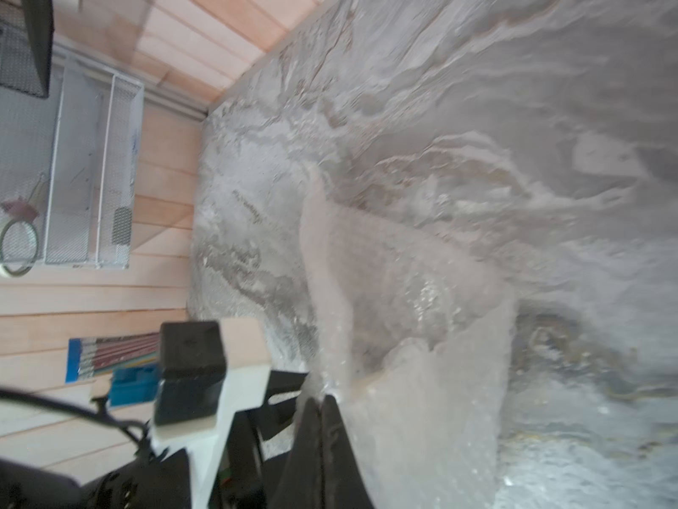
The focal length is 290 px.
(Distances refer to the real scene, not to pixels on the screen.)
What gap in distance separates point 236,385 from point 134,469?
0.091 meters

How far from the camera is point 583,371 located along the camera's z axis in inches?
6.49

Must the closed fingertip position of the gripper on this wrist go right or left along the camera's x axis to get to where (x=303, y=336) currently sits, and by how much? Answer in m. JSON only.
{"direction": "left", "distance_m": 0.039}

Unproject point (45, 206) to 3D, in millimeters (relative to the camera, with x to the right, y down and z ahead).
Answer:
(-497, -75, 451)

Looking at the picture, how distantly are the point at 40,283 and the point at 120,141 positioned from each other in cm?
28.9

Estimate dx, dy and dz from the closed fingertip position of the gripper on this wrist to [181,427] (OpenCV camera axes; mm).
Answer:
(-67, 24, 31)

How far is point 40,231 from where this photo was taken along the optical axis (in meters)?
0.447

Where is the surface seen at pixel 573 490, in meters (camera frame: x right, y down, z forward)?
(0.128, 0.121, 0.165)

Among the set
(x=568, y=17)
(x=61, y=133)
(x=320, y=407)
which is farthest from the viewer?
(x=61, y=133)

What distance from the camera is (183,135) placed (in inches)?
25.02

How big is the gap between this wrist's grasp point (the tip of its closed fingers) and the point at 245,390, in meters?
0.049

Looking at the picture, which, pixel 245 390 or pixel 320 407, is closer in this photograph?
pixel 320 407

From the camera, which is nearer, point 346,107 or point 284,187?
point 346,107

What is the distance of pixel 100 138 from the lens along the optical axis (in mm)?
501

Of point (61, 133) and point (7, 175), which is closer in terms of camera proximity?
point (7, 175)

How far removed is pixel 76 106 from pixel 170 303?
0.395 meters

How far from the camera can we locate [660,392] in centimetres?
14.6

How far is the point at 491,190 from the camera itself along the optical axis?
20.2cm

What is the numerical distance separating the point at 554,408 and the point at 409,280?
4.54 inches

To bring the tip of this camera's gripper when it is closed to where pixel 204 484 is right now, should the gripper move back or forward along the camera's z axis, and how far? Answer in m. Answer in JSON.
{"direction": "forward", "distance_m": 0.046}

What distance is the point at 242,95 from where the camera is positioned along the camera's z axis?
502 mm

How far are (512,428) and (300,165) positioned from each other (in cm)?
31.5

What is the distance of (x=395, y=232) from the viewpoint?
256mm

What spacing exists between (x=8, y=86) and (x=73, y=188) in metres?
0.152

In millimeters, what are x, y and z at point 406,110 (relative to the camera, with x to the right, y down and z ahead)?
(59, -120, 255)

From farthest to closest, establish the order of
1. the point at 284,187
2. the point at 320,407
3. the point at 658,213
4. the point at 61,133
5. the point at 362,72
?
the point at 61,133 > the point at 284,187 > the point at 362,72 > the point at 658,213 > the point at 320,407

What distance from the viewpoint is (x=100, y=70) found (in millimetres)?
493
